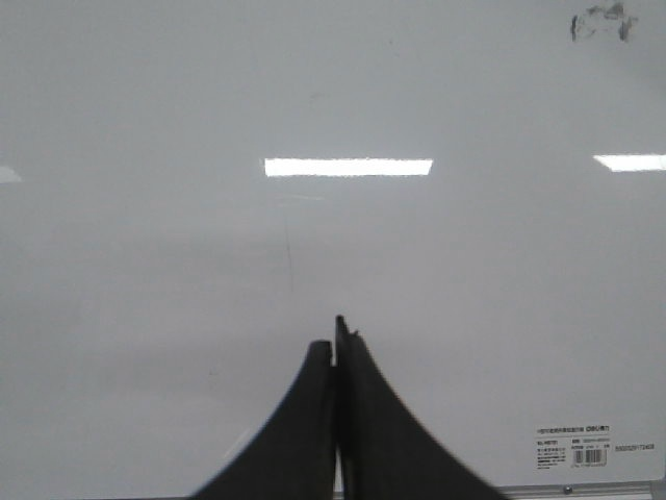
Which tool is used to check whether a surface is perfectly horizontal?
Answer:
A spirit level
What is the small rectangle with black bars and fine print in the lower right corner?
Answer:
A printed barcode label
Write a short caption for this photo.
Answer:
Dark gripper facing a glossy white board
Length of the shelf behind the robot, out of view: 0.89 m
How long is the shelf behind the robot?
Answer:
The shelf behind the robot is 0.89 m long.
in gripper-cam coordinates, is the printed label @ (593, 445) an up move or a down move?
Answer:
Pointing the TCP at the printed label @ (593, 445) means moving it in the image down.
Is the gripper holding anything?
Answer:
No, it doesn't appear to be holding anything.
